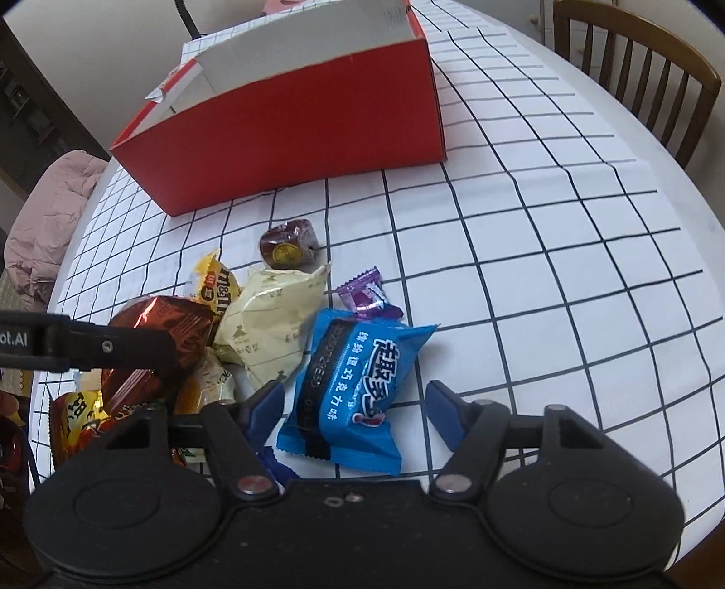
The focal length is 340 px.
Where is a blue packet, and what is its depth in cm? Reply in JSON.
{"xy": [354, 385], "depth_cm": 14.7}
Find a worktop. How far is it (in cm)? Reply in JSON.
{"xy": [567, 254], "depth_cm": 18.7}
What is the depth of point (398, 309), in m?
0.19
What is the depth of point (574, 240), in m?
0.19
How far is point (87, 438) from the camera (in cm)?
13.9
